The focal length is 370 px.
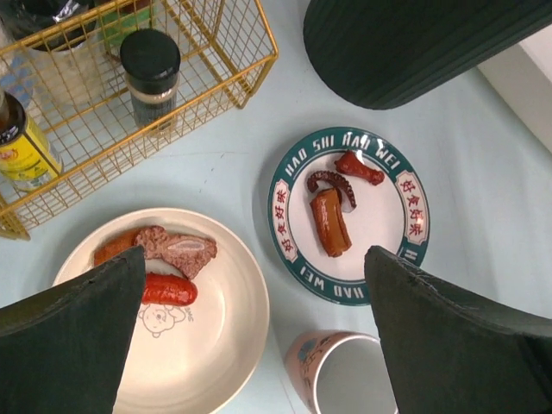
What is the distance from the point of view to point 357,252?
1.407 feet

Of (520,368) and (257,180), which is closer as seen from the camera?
(520,368)

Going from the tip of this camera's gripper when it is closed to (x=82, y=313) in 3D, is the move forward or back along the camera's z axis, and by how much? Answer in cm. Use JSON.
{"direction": "back", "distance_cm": 5.6}

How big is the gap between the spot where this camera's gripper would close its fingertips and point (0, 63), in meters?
0.202

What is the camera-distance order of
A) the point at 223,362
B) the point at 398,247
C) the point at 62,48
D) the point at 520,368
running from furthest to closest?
the point at 398,247 → the point at 223,362 → the point at 62,48 → the point at 520,368

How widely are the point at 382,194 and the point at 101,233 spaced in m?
0.313

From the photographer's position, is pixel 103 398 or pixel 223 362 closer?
pixel 103 398

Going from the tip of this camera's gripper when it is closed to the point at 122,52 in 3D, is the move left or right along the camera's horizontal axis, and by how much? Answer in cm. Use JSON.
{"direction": "left", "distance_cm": 9.6}

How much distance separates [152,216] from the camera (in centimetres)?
35.5

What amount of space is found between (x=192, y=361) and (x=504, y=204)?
1.485ft

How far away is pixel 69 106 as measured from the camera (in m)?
0.359

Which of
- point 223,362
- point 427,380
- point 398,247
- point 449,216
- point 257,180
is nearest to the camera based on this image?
point 427,380

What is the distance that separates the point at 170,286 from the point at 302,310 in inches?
5.79

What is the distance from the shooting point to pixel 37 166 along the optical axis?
0.259 metres

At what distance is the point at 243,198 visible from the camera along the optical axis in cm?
40.4

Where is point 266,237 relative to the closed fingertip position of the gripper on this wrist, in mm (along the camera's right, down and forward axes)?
(-3, 14, 255)

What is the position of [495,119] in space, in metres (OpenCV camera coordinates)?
(0.312, -0.125, 0.540)

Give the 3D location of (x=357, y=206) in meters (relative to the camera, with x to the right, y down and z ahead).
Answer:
(0.094, -0.001, 0.438)

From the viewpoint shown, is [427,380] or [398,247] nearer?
[427,380]

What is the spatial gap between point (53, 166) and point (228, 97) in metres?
0.203

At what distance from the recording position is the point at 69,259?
12.52 inches

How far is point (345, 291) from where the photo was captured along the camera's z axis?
0.405 meters

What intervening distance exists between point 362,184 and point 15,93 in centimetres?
34.9

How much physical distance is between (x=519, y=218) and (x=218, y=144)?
0.423m

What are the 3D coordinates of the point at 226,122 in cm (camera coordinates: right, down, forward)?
(-5.6, -9.5, 41.3)

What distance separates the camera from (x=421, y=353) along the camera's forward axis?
100 millimetres

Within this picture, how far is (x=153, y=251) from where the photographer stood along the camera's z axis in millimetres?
342
